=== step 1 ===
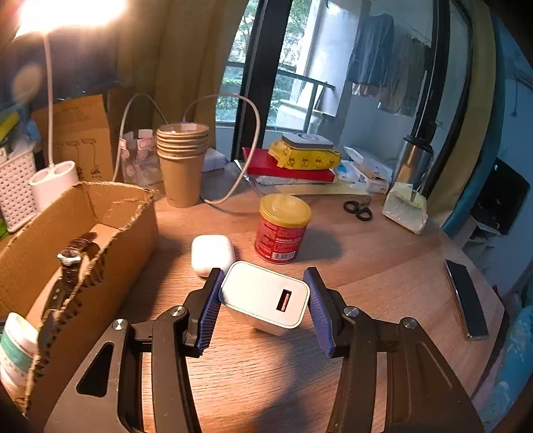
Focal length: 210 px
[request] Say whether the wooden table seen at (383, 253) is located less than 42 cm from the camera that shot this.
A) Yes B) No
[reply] A
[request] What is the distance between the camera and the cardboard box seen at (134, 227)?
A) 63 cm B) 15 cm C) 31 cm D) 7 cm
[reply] B
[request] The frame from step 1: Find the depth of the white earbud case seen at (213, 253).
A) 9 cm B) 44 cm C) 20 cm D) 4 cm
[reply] C
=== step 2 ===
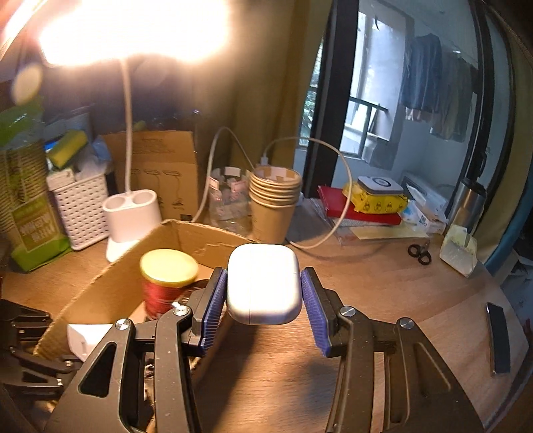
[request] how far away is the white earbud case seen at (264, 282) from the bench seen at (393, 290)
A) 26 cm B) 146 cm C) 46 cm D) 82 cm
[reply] A
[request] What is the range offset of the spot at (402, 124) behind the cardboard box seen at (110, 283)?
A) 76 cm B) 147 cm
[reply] B
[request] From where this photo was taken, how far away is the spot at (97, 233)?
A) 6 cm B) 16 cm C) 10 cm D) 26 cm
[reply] D
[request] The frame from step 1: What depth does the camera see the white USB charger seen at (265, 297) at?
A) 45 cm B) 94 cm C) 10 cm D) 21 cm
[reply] C
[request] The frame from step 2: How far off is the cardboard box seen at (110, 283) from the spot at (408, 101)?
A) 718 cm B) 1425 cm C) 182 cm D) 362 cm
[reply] C
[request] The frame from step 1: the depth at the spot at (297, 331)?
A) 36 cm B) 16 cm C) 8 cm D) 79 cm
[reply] B
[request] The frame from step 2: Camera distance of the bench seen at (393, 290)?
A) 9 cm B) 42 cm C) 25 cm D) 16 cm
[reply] C
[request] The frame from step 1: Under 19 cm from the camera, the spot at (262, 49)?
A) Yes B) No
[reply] B
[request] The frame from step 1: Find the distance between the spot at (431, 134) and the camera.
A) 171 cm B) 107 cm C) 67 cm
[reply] C
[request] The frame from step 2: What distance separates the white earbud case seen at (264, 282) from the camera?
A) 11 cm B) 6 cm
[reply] A
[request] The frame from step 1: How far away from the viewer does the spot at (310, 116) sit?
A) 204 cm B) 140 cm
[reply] A
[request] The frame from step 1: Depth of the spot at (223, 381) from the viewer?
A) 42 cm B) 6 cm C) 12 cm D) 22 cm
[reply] C
